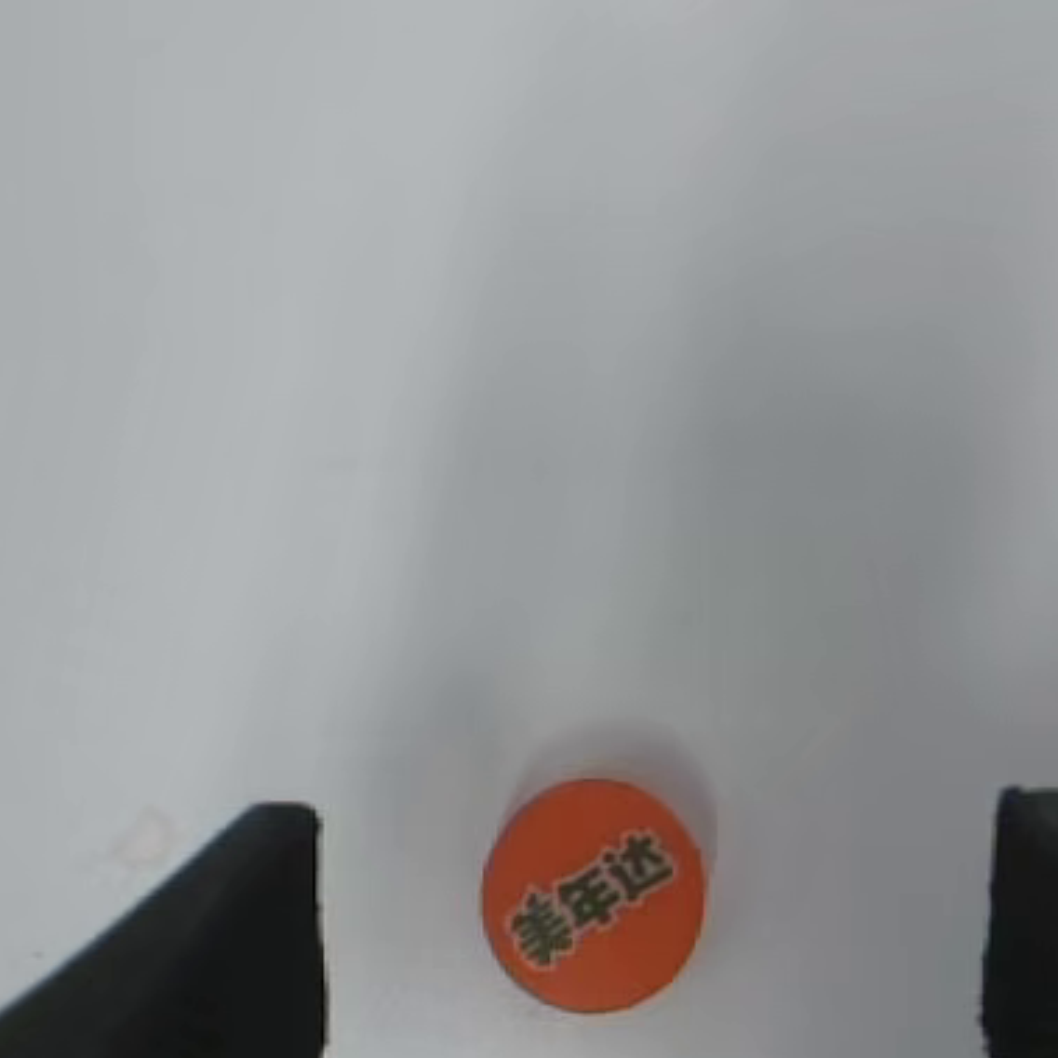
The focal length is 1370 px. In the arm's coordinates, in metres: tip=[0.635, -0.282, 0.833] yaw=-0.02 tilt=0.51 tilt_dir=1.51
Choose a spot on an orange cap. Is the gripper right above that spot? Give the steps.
Orange cap: at (595, 872)
Where the gripper would land: (648, 851)
Offset right in the picture ~ -0.007 m
Offset up in the picture ~ -0.003 m
Picture right, in the arm's axes = (cos(yaw), sin(yaw)) = (cos(-0.02), sin(-0.02)) = (1.000, -0.020)
Picture up, in the arm's axes = (-sin(yaw), cos(yaw)) = (0.020, 1.000)
Move = offset right * picture right + offset up * picture up = -0.007 * (1.000, -0.020) + (-0.003) * (0.020, 1.000) = (-0.007, -0.003) m
Target = tip + move = (0.635, -0.282) + (-0.007, -0.003) = (0.628, -0.285) m
Distance to move = sqrt((-0.007)**2 + (-0.003)**2) = 0.008 m
Lined up (within 0.02 m)? 0.008 < 0.02, so yes
